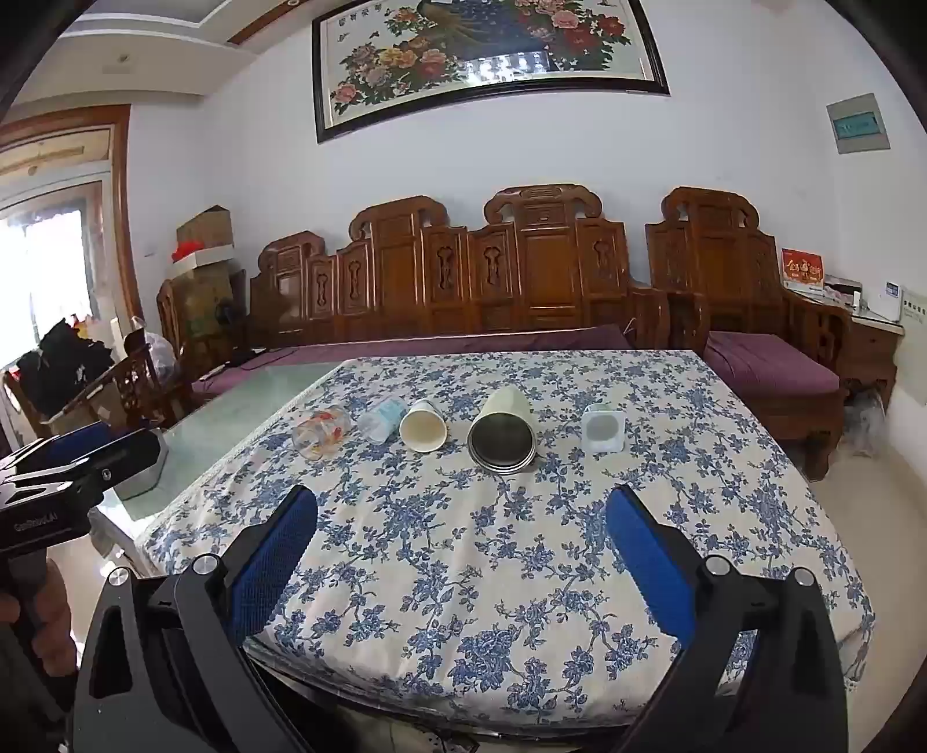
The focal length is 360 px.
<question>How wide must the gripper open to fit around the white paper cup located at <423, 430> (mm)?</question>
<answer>73</answer>
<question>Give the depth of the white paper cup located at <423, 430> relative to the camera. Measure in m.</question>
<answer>0.55</answer>
